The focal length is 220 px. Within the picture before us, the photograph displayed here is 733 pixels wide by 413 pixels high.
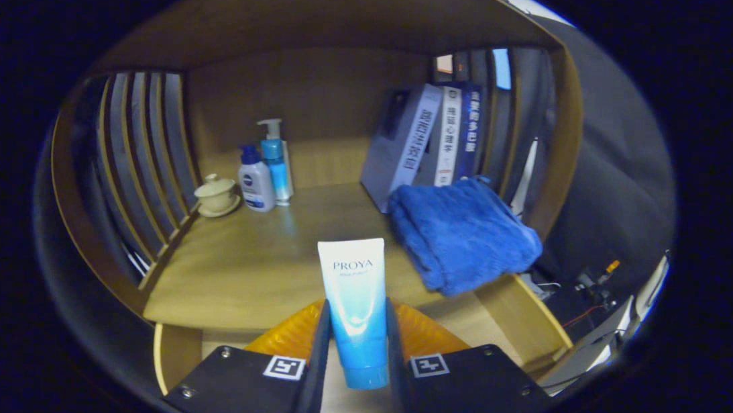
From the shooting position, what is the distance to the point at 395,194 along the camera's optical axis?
0.313m

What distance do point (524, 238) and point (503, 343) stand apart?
0.719 ft

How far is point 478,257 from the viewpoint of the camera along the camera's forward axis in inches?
7.74

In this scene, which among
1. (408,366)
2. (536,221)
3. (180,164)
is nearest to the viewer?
(408,366)

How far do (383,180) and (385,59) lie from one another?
304 mm

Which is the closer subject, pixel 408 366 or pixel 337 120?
pixel 408 366

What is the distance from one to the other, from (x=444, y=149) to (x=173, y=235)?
1.582ft

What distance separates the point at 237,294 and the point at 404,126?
13.79 inches

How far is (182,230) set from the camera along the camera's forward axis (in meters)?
0.291

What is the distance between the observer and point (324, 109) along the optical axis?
1.289 ft

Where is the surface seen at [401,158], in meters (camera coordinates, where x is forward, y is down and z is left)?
(0.321, -0.082, -0.052)

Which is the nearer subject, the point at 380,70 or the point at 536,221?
the point at 536,221

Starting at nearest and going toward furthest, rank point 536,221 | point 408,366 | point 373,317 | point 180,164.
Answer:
1. point 408,366
2. point 373,317
3. point 536,221
4. point 180,164

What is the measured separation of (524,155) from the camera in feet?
2.461

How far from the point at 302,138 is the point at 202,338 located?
0.467 metres

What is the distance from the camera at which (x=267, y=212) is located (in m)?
0.374

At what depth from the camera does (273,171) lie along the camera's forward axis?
36.6 cm

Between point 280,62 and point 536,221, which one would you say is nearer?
point 536,221

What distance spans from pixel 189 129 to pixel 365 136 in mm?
383

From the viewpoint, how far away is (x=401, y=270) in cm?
25.0

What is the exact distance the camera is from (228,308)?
184 mm

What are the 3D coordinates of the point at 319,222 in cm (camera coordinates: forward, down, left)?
(34.8, 2.9, 7.5)

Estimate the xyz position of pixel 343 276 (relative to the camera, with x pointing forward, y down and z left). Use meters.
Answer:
(0.126, 0.048, 0.014)
